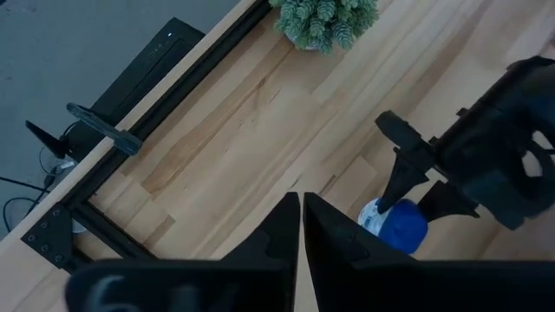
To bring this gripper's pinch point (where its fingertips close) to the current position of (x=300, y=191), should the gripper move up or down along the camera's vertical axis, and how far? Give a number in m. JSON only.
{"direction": "down", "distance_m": 0.030}

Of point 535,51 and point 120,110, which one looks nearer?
point 535,51

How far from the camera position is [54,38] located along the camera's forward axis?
3.769ft

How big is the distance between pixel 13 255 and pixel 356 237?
474 millimetres

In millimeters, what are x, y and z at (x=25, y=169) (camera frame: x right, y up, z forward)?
(-1024, -43, 1120)

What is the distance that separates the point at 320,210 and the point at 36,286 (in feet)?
1.490

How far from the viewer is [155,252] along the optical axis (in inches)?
15.46

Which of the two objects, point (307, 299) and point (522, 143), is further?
point (307, 299)

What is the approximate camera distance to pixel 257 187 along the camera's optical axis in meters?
0.418

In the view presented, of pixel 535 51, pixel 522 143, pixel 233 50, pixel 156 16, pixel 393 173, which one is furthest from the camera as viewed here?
pixel 156 16

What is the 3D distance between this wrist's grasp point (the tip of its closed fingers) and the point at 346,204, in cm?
34.6

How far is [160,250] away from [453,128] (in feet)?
1.304

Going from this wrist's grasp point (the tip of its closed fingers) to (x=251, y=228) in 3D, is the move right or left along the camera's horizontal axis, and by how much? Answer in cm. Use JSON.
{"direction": "left", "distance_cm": 5.1}

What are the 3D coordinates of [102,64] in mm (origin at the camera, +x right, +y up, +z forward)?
(-742, 396, 1168)

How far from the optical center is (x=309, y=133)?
0.432 meters

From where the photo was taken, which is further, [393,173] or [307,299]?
[307,299]

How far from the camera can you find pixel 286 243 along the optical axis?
6.7 centimetres

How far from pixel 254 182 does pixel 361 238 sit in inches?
13.91

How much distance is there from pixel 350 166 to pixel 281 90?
0.525 feet

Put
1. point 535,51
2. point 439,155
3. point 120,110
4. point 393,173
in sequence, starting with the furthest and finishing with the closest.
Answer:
point 120,110
point 535,51
point 393,173
point 439,155

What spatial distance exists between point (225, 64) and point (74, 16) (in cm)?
117.1

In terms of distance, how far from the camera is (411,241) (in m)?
0.312

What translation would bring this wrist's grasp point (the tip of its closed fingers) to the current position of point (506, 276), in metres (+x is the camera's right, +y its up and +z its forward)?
(0.019, 0.004, -0.074)

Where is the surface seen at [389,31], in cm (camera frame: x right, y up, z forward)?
(18.2, 20.9, 45.9)

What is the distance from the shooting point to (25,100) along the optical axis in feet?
3.693

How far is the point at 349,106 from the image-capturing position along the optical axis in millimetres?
444

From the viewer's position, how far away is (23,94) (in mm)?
1126
